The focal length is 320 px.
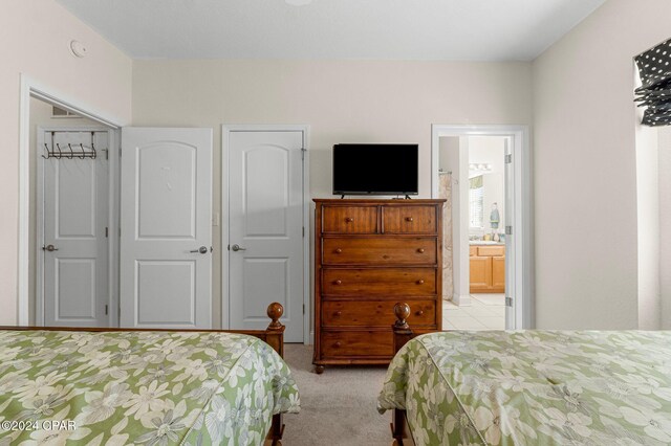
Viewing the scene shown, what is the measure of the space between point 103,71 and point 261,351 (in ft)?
9.78

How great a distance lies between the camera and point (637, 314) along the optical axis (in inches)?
82.9

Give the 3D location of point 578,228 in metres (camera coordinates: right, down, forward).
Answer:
(1.97, 0.05, 2.60)

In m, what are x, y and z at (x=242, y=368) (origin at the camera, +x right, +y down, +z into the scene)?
(-0.32, 0.51, 1.12)

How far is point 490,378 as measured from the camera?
0.97 m

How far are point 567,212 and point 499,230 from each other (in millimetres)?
3509

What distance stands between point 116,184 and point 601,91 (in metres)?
4.22

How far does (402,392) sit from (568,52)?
9.95 ft

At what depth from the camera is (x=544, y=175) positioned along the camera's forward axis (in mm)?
3035

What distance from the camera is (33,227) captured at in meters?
3.13

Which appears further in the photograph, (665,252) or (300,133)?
(300,133)

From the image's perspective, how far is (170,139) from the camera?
10.1 ft

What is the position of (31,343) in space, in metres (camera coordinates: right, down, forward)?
(-1.16, 0.46, 1.22)

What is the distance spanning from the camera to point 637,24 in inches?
82.1

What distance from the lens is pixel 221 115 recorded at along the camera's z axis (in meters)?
3.18

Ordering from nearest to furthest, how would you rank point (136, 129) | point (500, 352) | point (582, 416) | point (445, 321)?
point (582, 416) < point (500, 352) < point (136, 129) < point (445, 321)

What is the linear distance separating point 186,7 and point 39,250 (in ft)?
8.79

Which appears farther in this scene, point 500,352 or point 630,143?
point 630,143

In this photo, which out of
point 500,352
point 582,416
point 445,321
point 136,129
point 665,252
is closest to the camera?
point 582,416

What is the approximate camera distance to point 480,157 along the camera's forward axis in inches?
245

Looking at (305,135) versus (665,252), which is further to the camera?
(305,135)

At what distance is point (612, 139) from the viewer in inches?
89.7

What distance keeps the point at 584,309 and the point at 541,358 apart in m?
1.91
